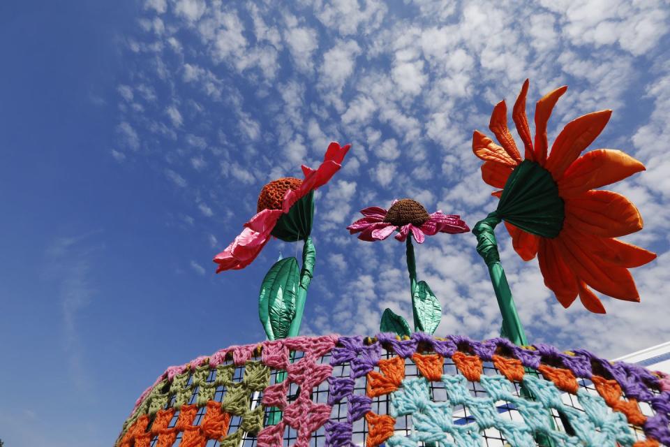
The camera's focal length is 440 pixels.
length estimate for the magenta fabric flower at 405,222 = 0.5 metres
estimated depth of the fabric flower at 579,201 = 1.2 metres
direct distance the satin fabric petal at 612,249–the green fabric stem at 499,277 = 0.3 metres
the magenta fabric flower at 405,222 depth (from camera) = 1.9 metres
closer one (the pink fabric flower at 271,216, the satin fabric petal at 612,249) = the satin fabric petal
